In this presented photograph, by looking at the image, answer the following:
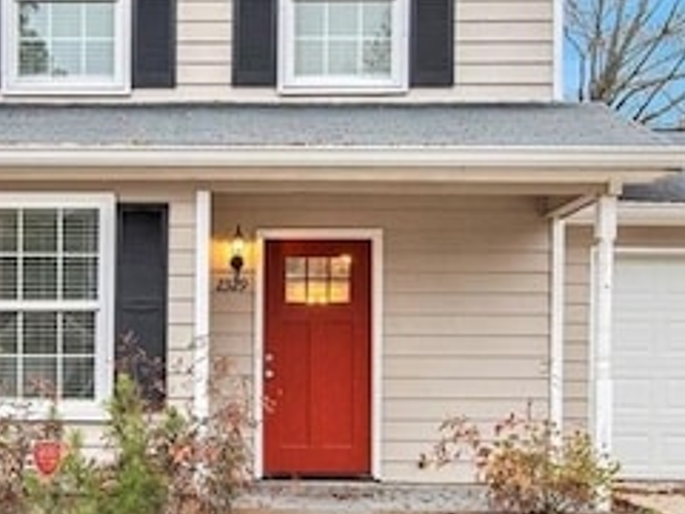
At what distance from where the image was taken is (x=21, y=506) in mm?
6803

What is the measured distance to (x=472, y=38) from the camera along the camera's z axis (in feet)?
31.5

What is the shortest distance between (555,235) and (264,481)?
3182 mm

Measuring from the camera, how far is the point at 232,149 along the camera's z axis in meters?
7.86

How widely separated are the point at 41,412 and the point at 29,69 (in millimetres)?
2969

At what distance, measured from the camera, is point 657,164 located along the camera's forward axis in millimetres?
8222

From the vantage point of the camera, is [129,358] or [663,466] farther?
[663,466]

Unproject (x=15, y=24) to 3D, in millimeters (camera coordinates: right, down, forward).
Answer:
(-2743, -1956, 9112)

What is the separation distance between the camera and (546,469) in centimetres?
813

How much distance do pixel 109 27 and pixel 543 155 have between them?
3740mm

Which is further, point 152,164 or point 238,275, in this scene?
point 238,275

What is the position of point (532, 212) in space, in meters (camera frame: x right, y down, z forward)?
(1.56, -0.37, 9.66)

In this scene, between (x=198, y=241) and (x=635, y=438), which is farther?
(x=635, y=438)

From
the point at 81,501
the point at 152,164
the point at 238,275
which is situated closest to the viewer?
the point at 81,501

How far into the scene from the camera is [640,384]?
34.8 feet

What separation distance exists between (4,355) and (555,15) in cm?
536

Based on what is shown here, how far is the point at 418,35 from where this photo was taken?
9516mm

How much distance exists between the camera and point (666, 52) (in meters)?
18.1

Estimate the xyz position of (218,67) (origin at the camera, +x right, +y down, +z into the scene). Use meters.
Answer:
(-1.06, -1.59, 9.34)

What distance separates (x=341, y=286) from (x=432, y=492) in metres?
1.87

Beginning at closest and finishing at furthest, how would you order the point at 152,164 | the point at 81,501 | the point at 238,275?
1. the point at 81,501
2. the point at 152,164
3. the point at 238,275

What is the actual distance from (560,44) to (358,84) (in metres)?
1.78

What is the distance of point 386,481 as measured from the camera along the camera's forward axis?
9.49m
